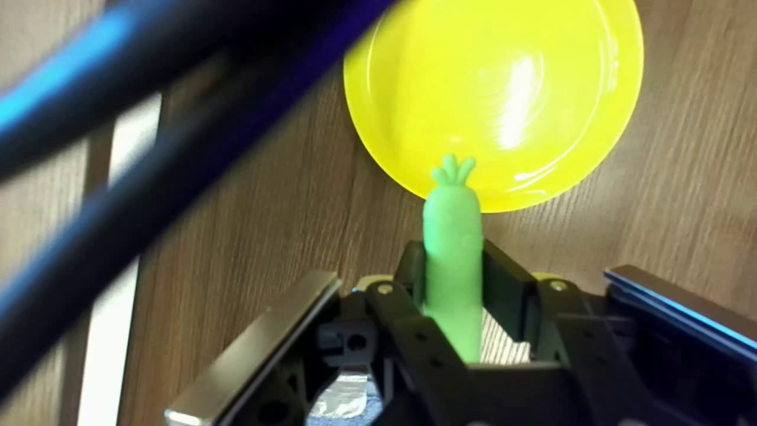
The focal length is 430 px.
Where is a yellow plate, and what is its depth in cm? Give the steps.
Location: (508, 112)
Endpoints: (348, 106), (634, 106)
Size in pixels = 634 - 348 = 286 px
True size ≈ 18.0 cm
Depth = focal length × true size / size in pixels = 430 × 18.0 / 286 = 27.1 cm
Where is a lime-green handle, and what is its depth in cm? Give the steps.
Location: (453, 236)
Endpoints: (426, 257), (481, 259)
Size in pixels = √((481 - 426)² + (259 - 257)²) = 55 px
True size ≈ 2.0 cm
Depth = focal length × true size / size in pixels = 430 × 2.0 / 55 = 15.6 cm
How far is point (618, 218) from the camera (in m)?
0.29
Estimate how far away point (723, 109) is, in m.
0.28
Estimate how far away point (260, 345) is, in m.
0.10
